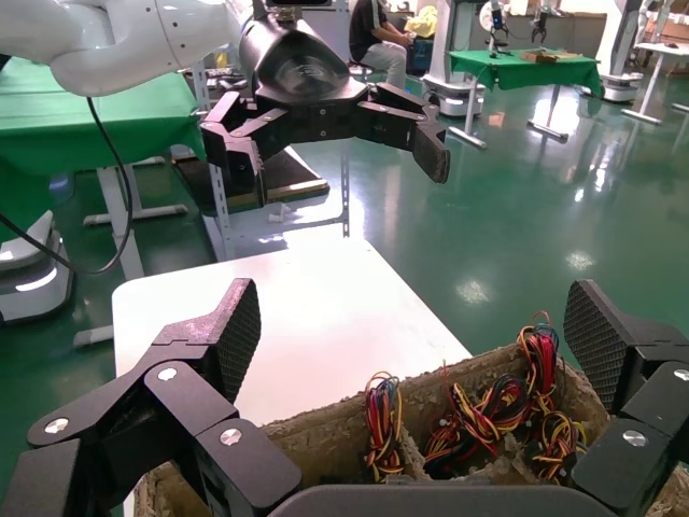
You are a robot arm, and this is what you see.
### Guess how far point (636, 173) is from the lens.
About 11.1 ft.

### Which object lies further away from the lens, point (540, 372) or point (452, 173)?
Point (452, 173).

### How far is point (540, 372) from point (632, 214)?
About 9.6 ft.

### What's the depth to point (11, 306)?
About 5.9 ft.

### Which object, point (662, 311) or point (661, 220), has more distance to the camera?
Point (661, 220).

### i need the depth for point (632, 214)
About 9.3 ft.

